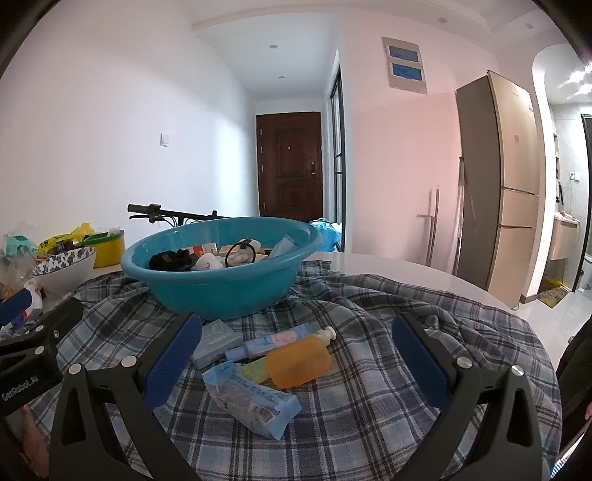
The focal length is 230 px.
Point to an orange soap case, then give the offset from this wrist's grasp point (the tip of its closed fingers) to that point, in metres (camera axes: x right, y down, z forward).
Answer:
[300,361], offset (0.004, 0.071, 0.067)

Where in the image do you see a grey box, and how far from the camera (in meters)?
[215, 342], 0.226 meters

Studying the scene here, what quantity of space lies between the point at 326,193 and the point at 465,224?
2589 mm

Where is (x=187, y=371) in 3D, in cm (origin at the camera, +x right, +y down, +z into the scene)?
(-11.6, 13.4, 19.9)

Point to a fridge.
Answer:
(500, 185)

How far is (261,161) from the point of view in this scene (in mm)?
3989

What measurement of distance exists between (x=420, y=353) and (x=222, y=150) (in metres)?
2.63

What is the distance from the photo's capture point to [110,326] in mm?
241

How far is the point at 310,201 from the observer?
416.3 cm

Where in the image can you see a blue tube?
(281, 340)

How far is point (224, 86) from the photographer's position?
208.6cm

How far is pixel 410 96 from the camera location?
124.1cm

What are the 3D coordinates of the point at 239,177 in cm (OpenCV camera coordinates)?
(-76.9, -98.3, 302.0)

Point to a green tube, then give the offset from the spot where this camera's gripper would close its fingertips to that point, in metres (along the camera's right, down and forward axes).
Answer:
[255,370], offset (-0.040, 0.088, 0.074)

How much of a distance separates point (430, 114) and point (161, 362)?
6.273ft

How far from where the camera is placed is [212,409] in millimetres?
158

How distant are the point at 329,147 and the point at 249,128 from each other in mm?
1347

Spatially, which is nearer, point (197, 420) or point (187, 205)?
point (197, 420)

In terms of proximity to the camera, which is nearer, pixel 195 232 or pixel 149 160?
pixel 195 232

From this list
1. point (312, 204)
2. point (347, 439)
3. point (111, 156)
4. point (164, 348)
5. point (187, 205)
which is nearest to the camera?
point (164, 348)

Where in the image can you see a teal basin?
(222,285)

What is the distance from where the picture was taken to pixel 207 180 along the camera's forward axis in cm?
198.3

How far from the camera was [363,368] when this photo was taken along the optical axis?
0.19 metres
